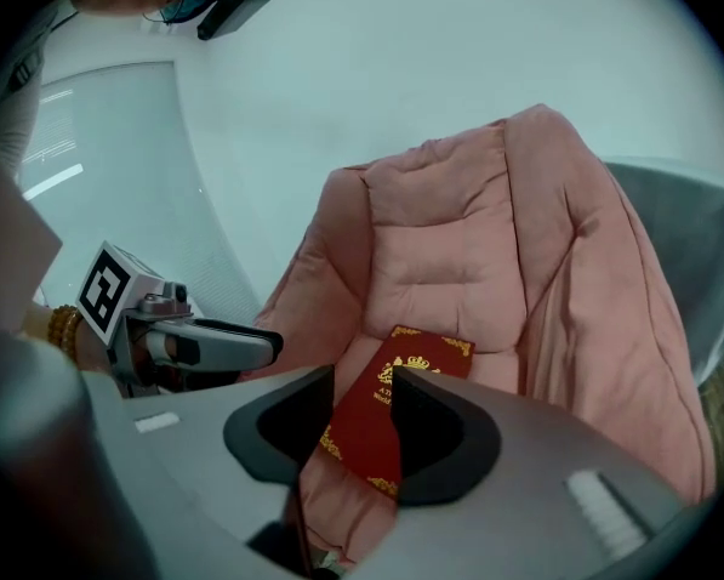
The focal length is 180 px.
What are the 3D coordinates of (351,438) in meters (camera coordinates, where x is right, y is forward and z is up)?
(-0.017, 0.245, -0.234)

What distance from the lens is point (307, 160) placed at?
0.77m

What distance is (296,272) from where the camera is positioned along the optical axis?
434mm

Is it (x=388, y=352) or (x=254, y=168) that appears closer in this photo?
(x=388, y=352)

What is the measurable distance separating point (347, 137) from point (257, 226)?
982 mm

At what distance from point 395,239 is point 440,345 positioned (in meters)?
0.28

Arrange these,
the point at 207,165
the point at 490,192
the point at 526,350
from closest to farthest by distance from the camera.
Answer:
the point at 526,350 < the point at 490,192 < the point at 207,165

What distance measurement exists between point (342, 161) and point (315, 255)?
1.787 feet

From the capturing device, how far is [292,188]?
2.980 ft

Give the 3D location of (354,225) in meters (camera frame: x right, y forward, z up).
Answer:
(-0.020, 0.485, 0.179)

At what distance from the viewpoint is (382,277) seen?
0.47 metres

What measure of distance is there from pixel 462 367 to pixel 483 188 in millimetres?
364

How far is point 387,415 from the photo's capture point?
258 millimetres

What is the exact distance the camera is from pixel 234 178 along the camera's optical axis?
1049 mm

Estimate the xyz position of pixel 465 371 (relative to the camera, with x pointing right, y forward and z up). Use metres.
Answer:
(0.172, 0.270, -0.139)

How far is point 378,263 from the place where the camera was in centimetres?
47.4

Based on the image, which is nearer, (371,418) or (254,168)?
(371,418)

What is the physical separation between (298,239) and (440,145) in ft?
3.19

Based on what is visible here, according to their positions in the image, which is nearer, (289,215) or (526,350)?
(526,350)

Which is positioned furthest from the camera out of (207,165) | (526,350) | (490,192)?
(207,165)

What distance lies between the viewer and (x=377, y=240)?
1.590 ft

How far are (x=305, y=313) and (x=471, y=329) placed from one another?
34.3 centimetres

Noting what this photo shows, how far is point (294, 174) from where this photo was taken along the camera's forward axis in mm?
849
